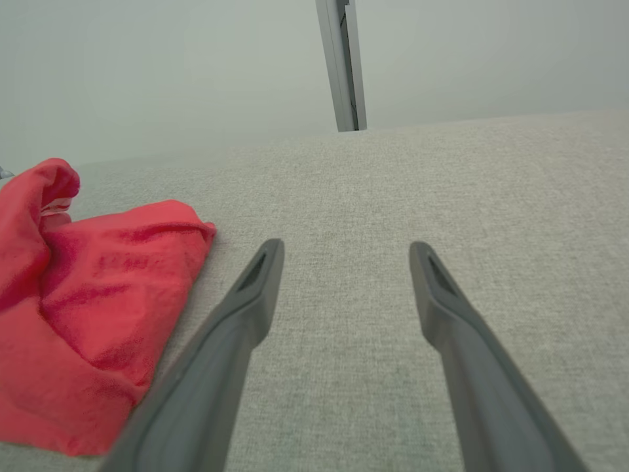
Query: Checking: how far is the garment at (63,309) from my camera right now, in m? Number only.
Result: 0.168
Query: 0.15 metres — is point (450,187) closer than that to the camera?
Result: No.
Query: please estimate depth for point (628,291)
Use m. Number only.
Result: 0.145
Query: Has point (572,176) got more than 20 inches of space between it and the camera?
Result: No.
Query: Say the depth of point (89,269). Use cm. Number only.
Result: 17.5
